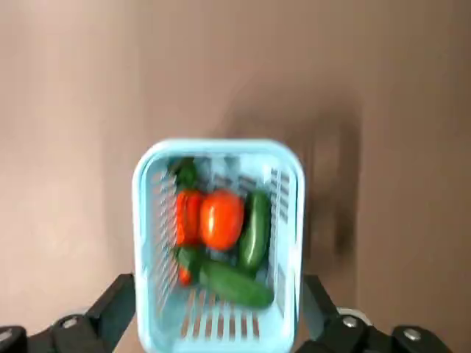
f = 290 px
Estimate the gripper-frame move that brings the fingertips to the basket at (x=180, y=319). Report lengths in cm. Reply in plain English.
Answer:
That's 7.3 cm left, 18.0 cm down and 23.7 cm forward.
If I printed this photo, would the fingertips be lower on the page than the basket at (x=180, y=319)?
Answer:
No.
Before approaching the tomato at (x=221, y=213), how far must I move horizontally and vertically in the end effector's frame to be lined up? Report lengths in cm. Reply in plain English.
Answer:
In the gripper's frame, pointing the fingers straight at the tomato at (x=221, y=213) calls for a shift of 1.4 cm left and 2.8 cm down.
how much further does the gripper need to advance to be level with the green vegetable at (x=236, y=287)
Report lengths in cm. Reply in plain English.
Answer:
25.5 cm more.
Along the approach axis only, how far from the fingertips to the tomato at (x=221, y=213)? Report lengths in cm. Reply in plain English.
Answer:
Around 26.0 cm forward.
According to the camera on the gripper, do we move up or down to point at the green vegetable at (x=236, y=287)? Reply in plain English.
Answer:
Go down to aim at the green vegetable at (x=236, y=287).
